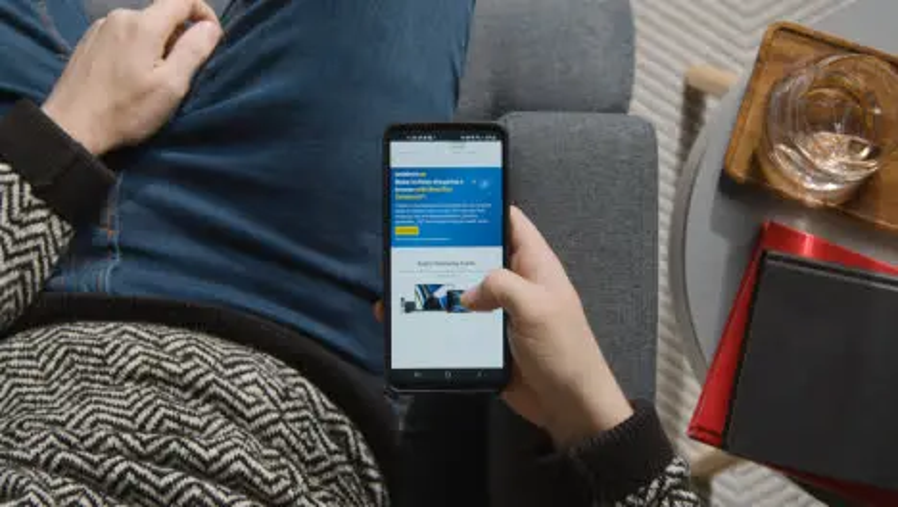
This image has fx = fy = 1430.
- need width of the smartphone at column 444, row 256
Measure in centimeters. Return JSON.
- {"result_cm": 7.2}
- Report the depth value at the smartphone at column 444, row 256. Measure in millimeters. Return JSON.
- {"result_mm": 835}
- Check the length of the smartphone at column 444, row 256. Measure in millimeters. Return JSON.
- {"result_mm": 156}
